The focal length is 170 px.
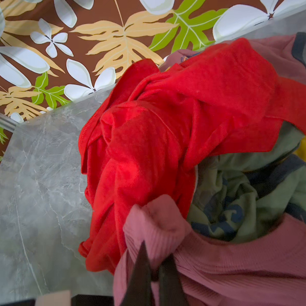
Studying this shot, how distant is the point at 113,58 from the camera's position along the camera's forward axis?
47.5 centimetres

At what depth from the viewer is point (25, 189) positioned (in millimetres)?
515

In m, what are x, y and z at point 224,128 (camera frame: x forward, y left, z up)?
(0.156, -0.065, 0.021)

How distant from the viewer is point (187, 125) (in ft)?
0.508

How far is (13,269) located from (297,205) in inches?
22.50

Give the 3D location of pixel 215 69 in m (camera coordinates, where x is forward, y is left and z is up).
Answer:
(0.155, -0.056, 0.071)

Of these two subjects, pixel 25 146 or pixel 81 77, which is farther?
pixel 25 146

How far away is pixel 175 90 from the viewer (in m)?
0.166

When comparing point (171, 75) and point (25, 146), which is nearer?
point (171, 75)

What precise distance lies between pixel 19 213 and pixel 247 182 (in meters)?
0.577

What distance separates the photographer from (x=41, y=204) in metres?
0.454

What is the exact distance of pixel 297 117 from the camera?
163 mm

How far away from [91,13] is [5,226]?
57.8 centimetres

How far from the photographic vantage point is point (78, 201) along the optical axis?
396mm

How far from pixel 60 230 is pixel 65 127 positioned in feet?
0.979

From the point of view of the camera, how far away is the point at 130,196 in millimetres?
131

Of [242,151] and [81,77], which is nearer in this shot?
[242,151]
